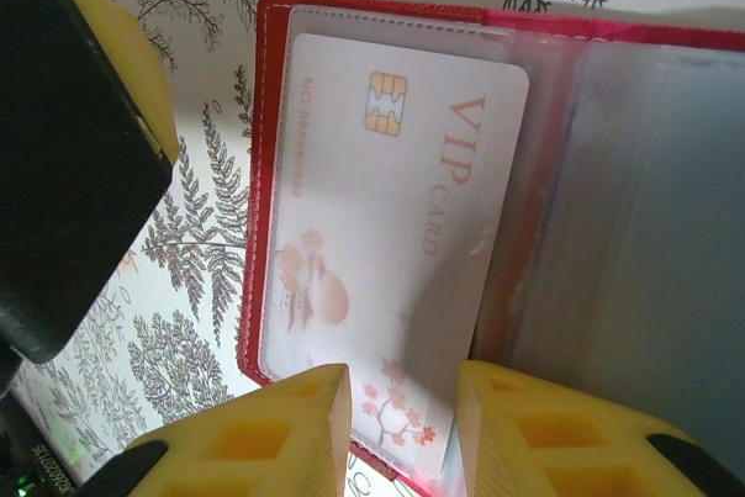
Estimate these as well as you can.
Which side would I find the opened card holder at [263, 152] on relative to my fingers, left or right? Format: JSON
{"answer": "left"}
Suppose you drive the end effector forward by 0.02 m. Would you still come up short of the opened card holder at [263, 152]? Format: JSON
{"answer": true}
